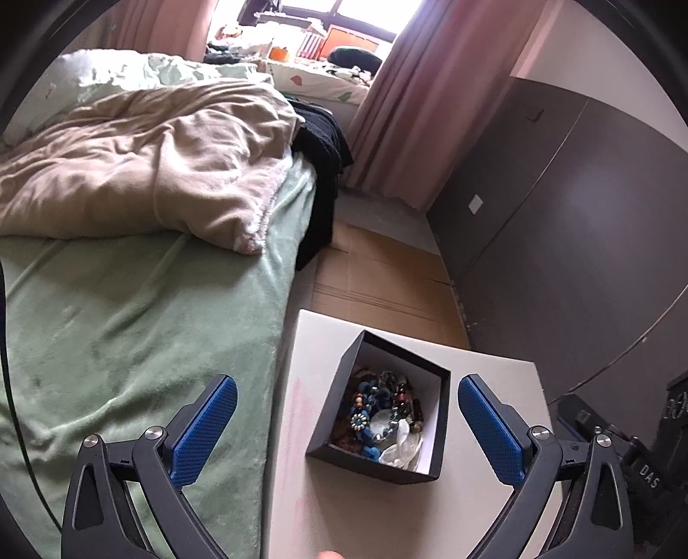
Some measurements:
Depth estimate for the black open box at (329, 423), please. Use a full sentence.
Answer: The distance from the camera to the black open box at (329, 423) is 18.1 cm.
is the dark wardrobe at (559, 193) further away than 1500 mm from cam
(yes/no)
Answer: no
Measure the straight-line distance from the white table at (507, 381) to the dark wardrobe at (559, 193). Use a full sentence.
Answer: The segment joining the white table at (507, 381) and the dark wardrobe at (559, 193) has a length of 82.1 cm.
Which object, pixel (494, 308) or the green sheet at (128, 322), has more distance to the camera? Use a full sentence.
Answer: Measured from the camera, the farther of pixel (494, 308) and the green sheet at (128, 322) is pixel (494, 308).
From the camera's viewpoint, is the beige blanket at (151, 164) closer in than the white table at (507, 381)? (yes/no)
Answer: yes
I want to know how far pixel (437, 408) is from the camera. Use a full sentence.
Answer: Seen from the camera, pixel (437, 408) lies at a depth of 23.2 cm.
